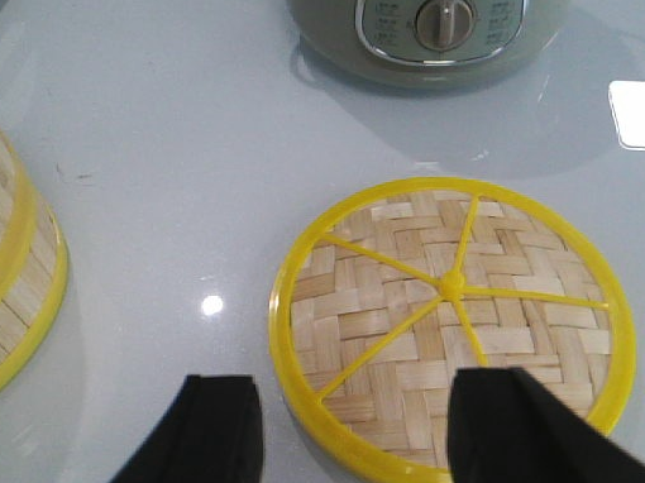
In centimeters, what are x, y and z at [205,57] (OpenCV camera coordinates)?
(-10.6, -16.8, 57.5)

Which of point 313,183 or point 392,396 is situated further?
point 313,183

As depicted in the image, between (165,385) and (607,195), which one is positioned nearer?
(165,385)

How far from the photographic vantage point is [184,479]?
0.259 ft

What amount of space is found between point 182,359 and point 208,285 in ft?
0.184

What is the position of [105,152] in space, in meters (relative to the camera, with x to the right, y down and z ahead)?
(-0.173, -0.071, 0.507)

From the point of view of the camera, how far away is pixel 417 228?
0.413 meters

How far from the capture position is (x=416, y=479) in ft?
1.065

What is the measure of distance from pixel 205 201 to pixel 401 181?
148 mm

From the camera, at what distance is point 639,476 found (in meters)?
0.073

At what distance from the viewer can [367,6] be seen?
454 millimetres

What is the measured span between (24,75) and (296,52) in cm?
24.1

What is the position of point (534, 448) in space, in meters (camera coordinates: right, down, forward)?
(0.030, 0.029, 0.087)

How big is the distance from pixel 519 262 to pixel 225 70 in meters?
0.319

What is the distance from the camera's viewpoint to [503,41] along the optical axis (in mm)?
470

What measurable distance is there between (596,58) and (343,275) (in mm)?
339

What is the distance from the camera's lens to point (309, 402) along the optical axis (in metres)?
0.352

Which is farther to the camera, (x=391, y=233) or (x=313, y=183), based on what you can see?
(x=313, y=183)

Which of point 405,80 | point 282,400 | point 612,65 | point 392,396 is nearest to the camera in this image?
point 392,396

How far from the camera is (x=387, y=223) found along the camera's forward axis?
0.420 m

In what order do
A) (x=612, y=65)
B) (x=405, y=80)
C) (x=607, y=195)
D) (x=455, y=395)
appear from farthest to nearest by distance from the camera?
1. (x=612, y=65)
2. (x=405, y=80)
3. (x=607, y=195)
4. (x=455, y=395)

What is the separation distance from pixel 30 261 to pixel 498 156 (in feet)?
1.124

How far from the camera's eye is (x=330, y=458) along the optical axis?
0.355 metres
